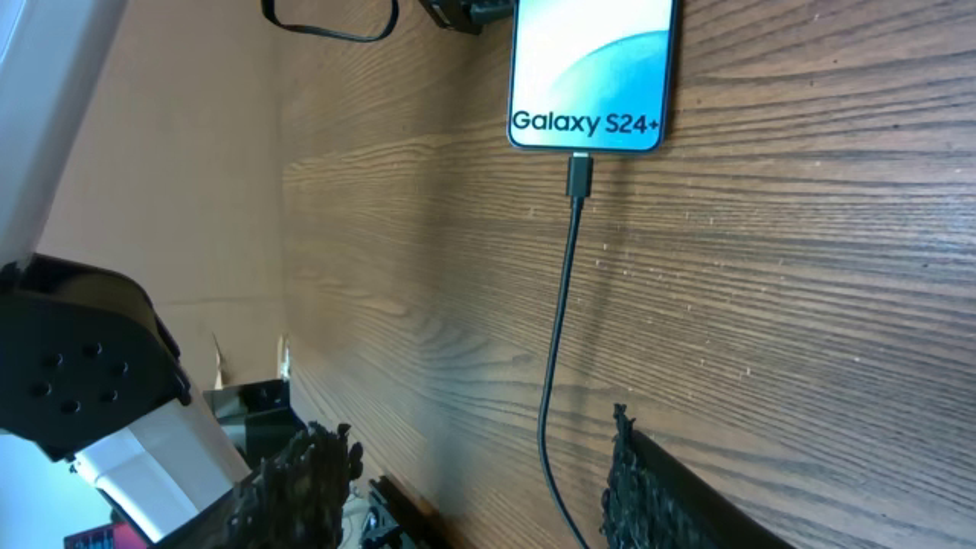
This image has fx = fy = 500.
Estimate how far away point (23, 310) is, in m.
0.205
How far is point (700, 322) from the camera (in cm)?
23.8
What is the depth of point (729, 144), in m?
0.221
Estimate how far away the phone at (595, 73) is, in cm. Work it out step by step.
Physical span ≈ 7.5 cm
Endpoints: (512, 70), (669, 77)
Span in pixels = √((669 - 512)² + (77 - 70)²) = 157 px
Depth = focal length × physical span / span in pixels = 500 × 7.5 / 157 = 23.9 cm
